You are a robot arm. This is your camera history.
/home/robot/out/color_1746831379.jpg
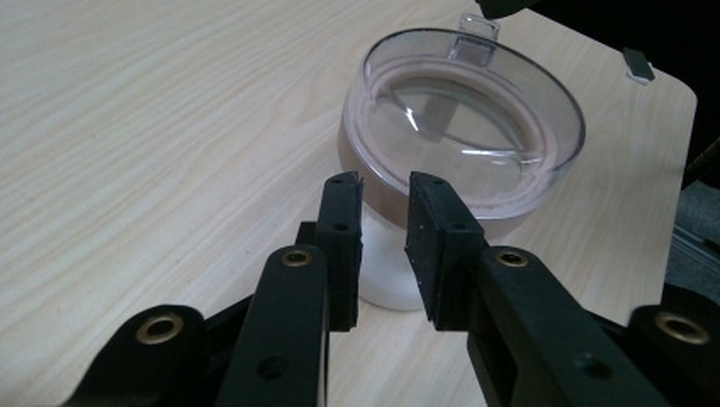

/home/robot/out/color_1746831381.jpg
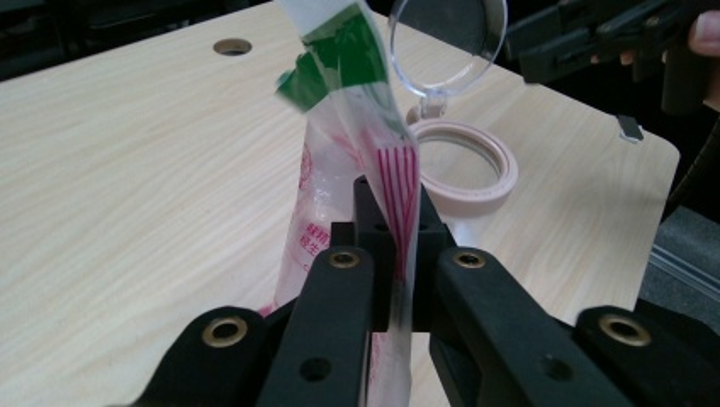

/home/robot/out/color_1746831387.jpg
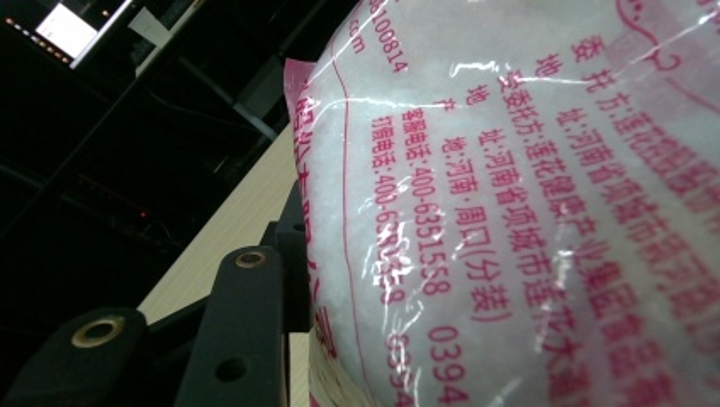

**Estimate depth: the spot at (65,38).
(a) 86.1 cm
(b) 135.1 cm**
(b)

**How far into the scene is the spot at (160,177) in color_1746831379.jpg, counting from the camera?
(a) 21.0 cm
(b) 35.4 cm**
(a)

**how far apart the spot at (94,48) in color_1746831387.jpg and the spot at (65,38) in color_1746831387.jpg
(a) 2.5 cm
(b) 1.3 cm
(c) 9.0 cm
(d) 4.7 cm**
(c)

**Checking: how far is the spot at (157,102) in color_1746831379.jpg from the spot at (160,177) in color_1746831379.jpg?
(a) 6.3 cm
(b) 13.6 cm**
(a)

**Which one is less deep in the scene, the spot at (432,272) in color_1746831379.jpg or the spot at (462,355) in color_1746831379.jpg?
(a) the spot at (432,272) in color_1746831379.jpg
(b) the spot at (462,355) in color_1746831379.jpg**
(a)

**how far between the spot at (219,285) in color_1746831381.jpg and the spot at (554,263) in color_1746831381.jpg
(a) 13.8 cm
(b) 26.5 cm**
(b)

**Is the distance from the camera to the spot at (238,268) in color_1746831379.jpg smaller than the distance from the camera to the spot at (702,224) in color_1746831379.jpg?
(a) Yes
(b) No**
(a)

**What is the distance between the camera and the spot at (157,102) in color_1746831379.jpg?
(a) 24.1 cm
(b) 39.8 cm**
(a)

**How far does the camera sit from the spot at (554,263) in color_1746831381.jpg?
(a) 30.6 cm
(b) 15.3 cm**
(a)

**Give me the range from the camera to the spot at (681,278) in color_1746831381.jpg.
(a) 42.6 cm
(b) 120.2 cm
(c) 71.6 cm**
(b)

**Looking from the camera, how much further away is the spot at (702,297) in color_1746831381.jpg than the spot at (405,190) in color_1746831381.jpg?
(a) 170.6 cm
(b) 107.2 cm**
(b)

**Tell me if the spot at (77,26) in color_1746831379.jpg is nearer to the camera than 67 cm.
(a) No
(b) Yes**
(b)

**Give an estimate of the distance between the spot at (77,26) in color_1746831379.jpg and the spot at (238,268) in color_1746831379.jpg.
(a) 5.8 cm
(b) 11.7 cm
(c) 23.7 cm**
(c)

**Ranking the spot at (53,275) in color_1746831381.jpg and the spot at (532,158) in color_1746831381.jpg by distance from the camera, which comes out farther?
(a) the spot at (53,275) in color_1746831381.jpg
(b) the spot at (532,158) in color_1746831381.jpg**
(b)

